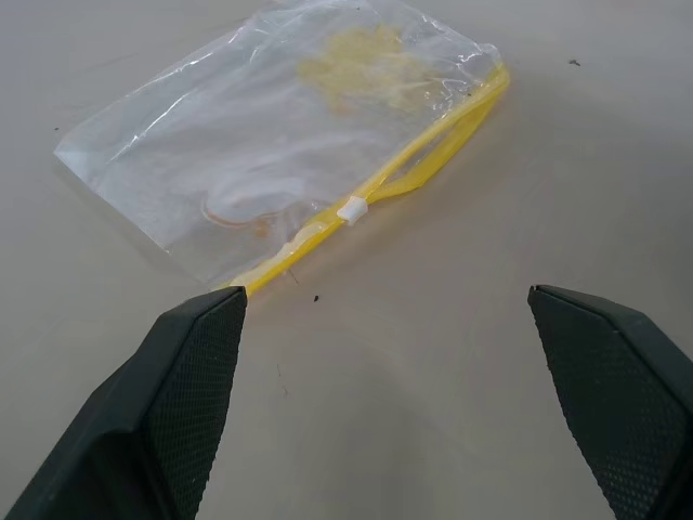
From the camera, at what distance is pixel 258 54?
229 millimetres

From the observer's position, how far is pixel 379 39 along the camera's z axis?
23.2cm

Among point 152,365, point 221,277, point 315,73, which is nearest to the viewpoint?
point 152,365

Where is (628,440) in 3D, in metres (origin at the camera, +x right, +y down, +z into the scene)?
(0.046, 0.029, 0.068)

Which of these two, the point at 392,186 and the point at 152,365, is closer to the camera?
the point at 152,365

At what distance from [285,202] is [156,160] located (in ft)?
0.208

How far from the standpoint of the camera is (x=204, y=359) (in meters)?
0.075

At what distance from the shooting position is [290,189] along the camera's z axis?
7.19 inches

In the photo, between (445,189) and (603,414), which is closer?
(603,414)

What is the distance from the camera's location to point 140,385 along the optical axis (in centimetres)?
6.1

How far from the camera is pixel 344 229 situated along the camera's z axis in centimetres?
17.9

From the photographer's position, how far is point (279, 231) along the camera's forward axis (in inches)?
6.82

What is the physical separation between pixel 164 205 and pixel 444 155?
12.6 cm

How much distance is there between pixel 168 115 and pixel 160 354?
0.168 metres

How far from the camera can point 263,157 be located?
0.630 ft

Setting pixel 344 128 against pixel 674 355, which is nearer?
pixel 674 355

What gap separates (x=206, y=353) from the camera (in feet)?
0.251

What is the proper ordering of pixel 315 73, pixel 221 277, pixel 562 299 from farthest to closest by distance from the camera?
pixel 315 73 → pixel 221 277 → pixel 562 299

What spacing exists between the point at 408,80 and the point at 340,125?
47 millimetres

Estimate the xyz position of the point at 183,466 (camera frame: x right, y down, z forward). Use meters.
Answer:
(-0.025, 0.032, 0.065)

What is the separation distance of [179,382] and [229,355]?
0.081 ft

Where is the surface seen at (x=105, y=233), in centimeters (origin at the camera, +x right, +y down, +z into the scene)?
(-9.9, -1.2, 17.2)

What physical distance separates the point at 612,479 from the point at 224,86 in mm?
219
